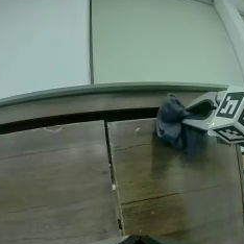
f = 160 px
depth to the locker at (50, 177)	330 millimeters
the cloth at (174, 124) depth (from camera)	371 millimeters
nearest pick (pixel (101, 185), pixel (123, 107))	pixel (101, 185)
